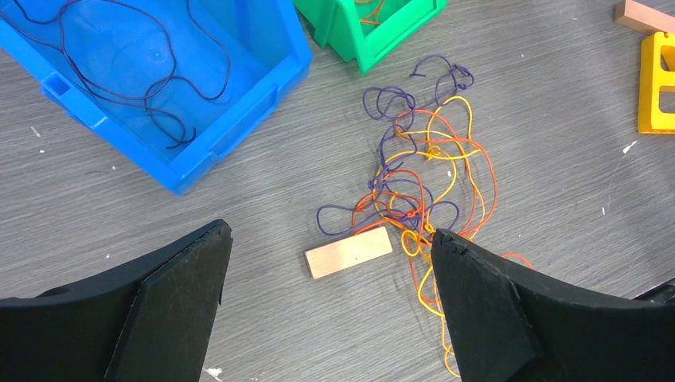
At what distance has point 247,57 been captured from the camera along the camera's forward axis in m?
0.321

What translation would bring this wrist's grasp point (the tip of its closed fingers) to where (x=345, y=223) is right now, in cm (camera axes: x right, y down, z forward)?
(1.1, 1.1, 16.8)

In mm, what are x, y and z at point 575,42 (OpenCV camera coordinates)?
(284, -178, 407)

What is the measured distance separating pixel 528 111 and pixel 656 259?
216mm

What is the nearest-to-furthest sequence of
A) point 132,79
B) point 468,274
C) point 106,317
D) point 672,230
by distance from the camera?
point 106,317 < point 468,274 < point 132,79 < point 672,230

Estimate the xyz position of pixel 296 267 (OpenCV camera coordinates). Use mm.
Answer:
(-36, 66, 303)

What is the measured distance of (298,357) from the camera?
291 millimetres

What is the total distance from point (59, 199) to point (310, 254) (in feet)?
0.683

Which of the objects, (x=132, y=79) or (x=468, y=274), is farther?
(x=132, y=79)

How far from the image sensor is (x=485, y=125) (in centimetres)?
36.3

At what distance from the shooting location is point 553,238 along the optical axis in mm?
357

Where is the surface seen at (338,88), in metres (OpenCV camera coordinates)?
(0.001, -0.101, 0.338)

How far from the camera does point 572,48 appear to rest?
40.4 cm

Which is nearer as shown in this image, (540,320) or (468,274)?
(540,320)

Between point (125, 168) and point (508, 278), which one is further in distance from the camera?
point (125, 168)

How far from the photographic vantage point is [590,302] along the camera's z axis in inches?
2.49

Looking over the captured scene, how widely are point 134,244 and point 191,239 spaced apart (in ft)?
0.661

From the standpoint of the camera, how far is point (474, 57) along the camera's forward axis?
1.230 ft

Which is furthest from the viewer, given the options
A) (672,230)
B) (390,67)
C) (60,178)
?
(672,230)

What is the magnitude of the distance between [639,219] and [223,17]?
0.486 metres

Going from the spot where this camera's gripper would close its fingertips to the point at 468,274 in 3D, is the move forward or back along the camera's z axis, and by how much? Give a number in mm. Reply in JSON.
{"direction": "back", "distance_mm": 43}

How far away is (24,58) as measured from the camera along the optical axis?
185mm

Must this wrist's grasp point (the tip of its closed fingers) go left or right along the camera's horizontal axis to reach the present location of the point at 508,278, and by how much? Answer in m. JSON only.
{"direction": "right", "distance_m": 0.046}

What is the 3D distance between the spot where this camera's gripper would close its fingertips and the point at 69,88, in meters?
0.166

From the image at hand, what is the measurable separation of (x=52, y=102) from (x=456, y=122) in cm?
37.1

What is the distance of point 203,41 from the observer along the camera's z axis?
316 mm

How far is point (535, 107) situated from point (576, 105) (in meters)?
0.057
